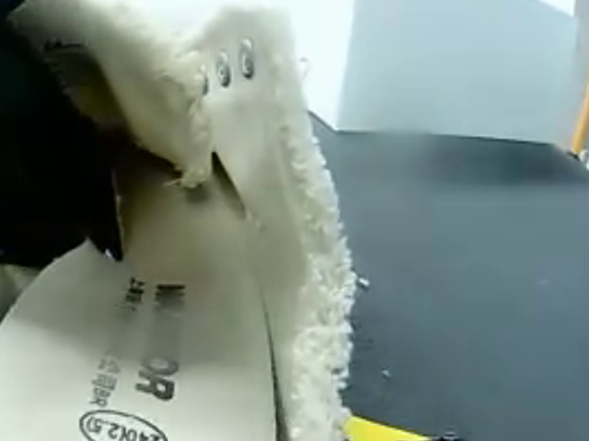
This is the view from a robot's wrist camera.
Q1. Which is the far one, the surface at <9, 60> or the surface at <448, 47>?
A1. The surface at <448, 47>.

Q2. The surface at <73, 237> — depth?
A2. 5 inches.

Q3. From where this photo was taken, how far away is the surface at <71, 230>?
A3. 5 inches.

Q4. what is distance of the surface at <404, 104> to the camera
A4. 14 inches.

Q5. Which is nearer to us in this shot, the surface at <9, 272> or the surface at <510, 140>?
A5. The surface at <9, 272>.

